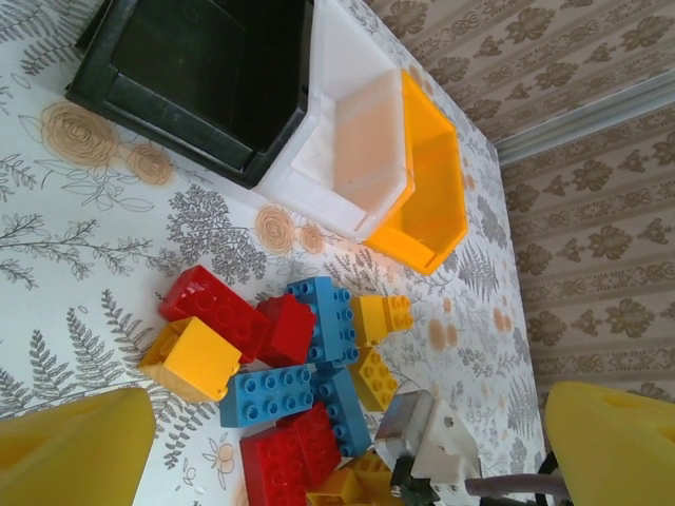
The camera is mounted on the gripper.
Direction to move the gripper sideways, away from the black bin near (203, 76): right.
the on-screen vertical direction for getting the blue brick near (272, 394) to the black bin near (203, 76) is up
The gripper lines up with the blue brick near (272, 394) by moving to the left.
Sliding the yellow lego near (191, 361) over to the black bin near (203, 76) would move it in the image in this vertical direction: up.
Horizontal side of the yellow lego near (191, 361) where the fingertips appear: right
